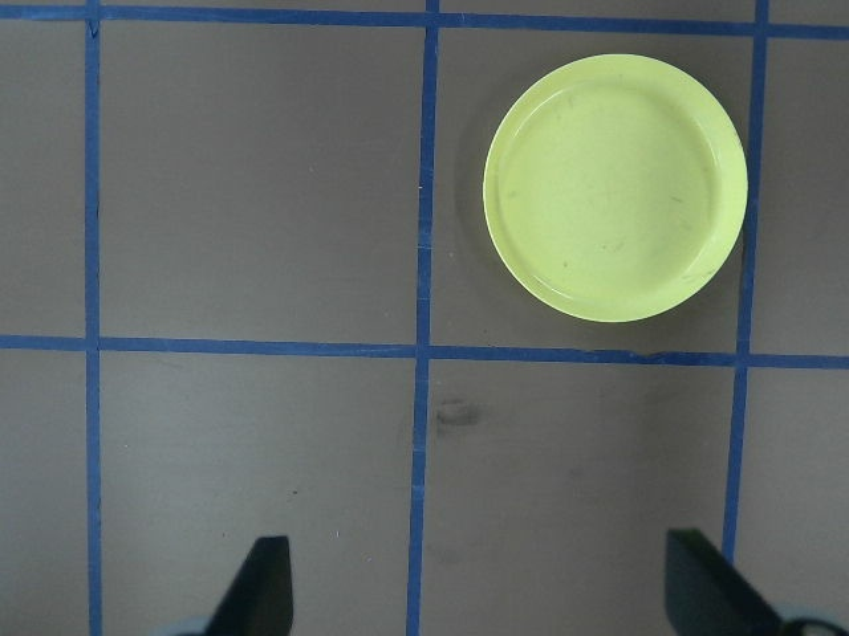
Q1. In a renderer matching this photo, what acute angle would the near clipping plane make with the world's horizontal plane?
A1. 5°

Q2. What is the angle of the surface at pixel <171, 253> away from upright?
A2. 90°

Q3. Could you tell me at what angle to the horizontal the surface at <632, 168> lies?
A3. 0°

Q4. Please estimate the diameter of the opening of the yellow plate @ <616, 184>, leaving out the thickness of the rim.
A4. 17 cm

